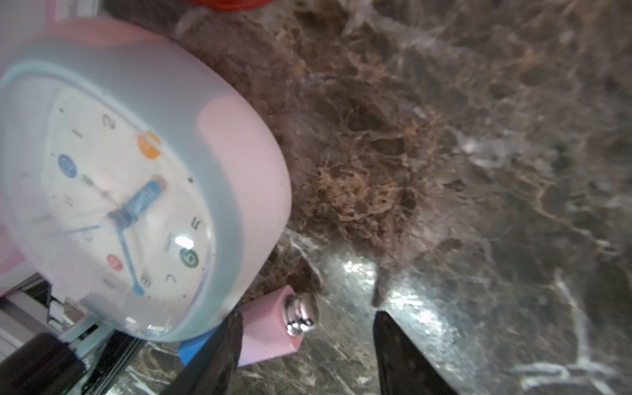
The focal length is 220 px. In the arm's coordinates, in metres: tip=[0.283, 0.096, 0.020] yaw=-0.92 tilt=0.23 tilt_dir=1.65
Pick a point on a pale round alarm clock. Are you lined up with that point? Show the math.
Pale round alarm clock: at (137, 191)
Going straight down, the gripper lands at: (309, 322)
Error right in the image: about -0.050 m
Error up in the image: about 0.058 m
Image right, in the arm's axes = (cos(yaw), sin(yaw)) = (cos(-0.92), sin(-0.92)) = (0.606, -0.796)
Image up, in the arm's axes = (-sin(yaw), cos(yaw)) = (0.796, 0.606)
Move = error right * image right + error up * image up = -0.050 * (0.606, -0.796) + 0.058 * (0.796, 0.606) = (0.016, 0.075) m
Target = tip + move = (0.283, 0.096) + (0.016, 0.075) = (0.299, 0.171) m
Distance to move = sqrt(0.016^2 + 0.075^2) = 0.077 m
Lined up (within 0.02 m)? 0.077 >= 0.02, so no
